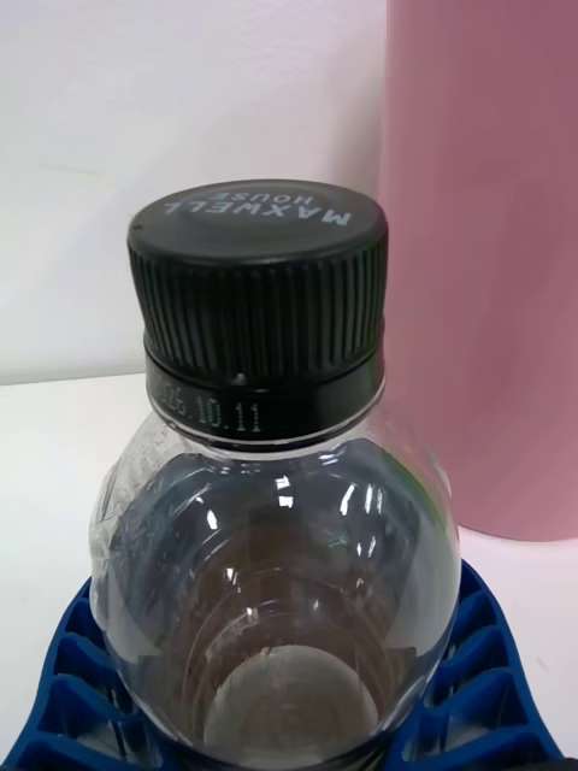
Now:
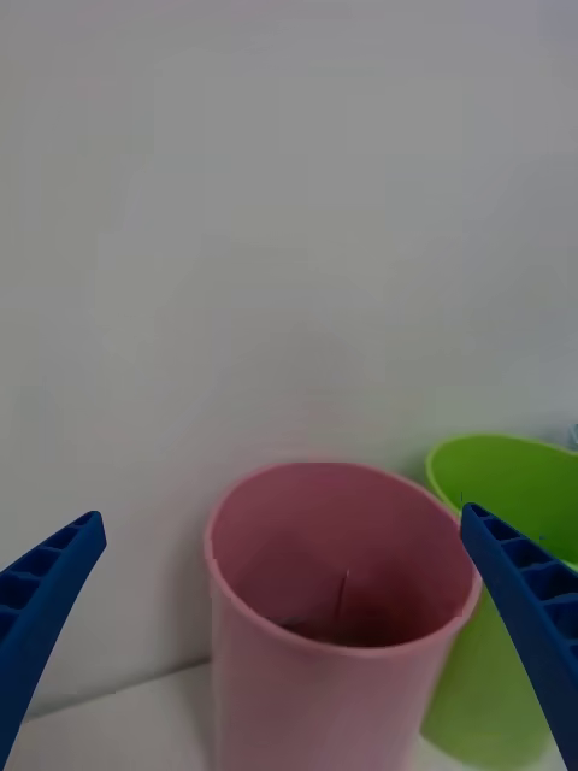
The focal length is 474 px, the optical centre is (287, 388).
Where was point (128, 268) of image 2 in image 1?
out of view
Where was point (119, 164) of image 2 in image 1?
out of view
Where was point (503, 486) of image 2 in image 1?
out of view
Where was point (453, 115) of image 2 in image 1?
out of view
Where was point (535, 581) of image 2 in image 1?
on the gripper
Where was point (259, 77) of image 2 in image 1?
out of view
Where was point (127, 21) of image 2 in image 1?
out of view
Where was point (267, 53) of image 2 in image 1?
out of view
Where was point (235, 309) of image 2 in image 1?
out of view
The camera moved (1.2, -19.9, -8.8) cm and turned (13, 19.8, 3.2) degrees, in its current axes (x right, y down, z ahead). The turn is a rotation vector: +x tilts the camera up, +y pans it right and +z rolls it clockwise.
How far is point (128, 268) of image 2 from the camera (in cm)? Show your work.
Same point in image 1: out of view, so can't triangulate
Estimated depth ≈ 28.1 cm
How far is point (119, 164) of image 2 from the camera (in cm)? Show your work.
Same point in image 1: out of view, so can't triangulate
Estimated depth ≈ 25.9 cm
